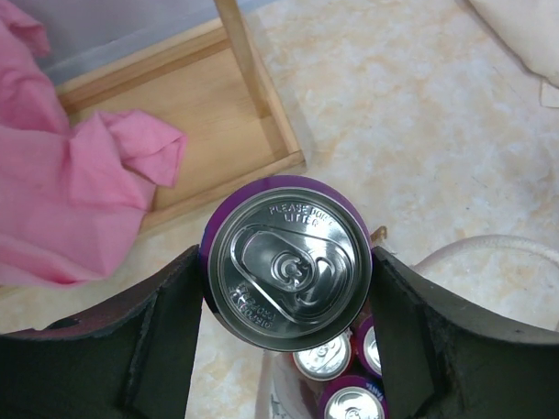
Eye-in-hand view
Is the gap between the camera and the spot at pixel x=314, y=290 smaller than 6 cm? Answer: nope
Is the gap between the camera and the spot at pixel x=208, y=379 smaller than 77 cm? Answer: yep
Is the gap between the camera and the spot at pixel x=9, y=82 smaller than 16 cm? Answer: nope
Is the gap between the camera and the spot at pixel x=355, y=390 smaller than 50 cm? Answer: yep
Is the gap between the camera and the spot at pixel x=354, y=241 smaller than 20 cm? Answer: yep
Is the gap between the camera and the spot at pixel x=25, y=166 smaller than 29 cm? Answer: nope
